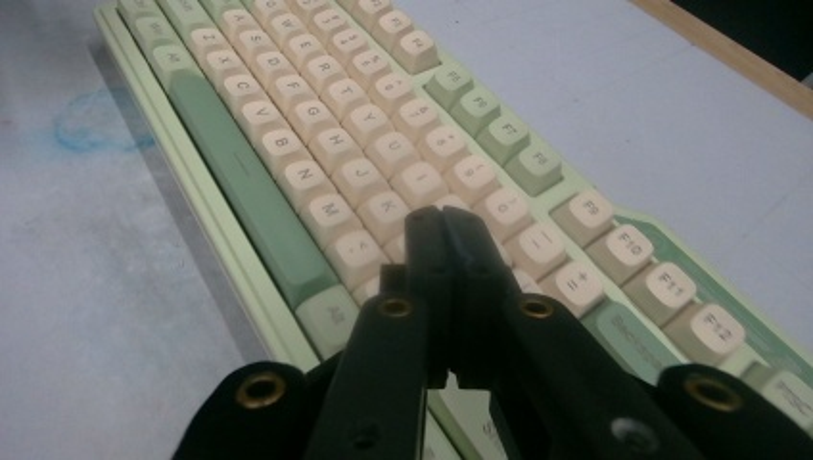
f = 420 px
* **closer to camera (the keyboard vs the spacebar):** the spacebar
